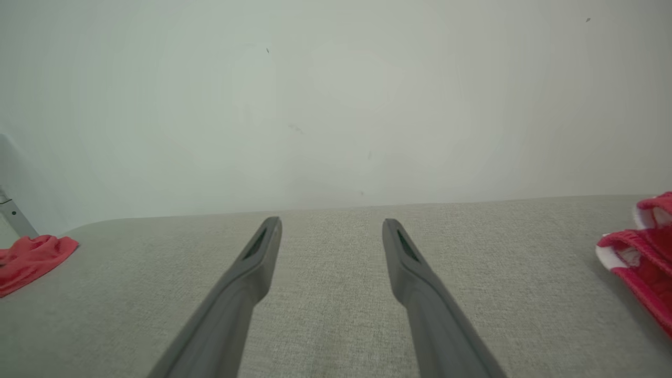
[INFO] depth excess of the pale wall at [336, 104] over the spot at [97, 275]: 246 millimeters.
[INFO] the spot at [131, 80] camera range: 607 millimeters.
[INFO] the spot at [59, 139] distance to camera: 750 millimeters.
[INFO] nearer of the spot at [187, 155] and the spot at [166, 258]: The spot at [166, 258].
[INFO] the spot at [133, 319] vs the spot at [496, 317] nearer: The spot at [496, 317].
